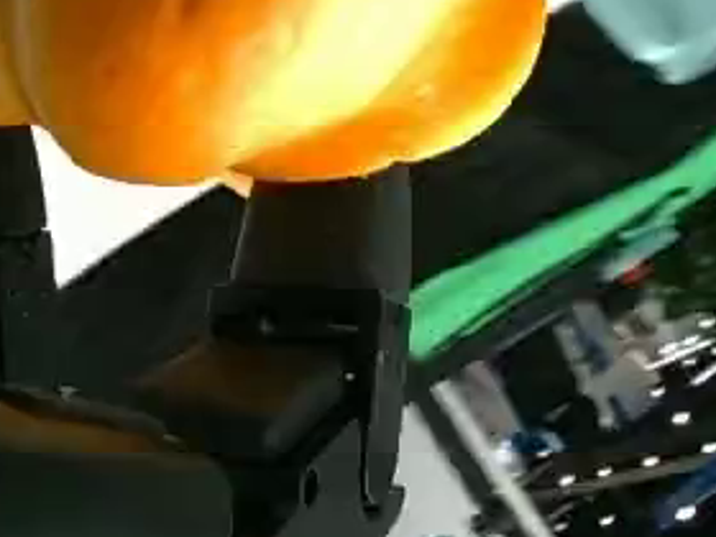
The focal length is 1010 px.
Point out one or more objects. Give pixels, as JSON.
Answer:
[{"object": "orange loaf", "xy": [221, 6]}]

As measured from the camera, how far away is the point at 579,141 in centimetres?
84.2

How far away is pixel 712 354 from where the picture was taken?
14.023ft

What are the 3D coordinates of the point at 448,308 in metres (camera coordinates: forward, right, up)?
(0.832, 0.072, -0.032)

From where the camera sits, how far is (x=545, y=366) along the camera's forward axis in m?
3.46

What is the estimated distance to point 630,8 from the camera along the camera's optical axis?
0.45 metres

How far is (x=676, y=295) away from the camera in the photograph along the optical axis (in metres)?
4.23

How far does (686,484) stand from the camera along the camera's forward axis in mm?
4946

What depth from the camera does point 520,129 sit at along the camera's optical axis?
82.2 cm

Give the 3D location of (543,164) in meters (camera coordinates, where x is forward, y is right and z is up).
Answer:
(0.824, 0.147, 0.084)

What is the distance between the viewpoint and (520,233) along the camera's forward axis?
2.629 feet
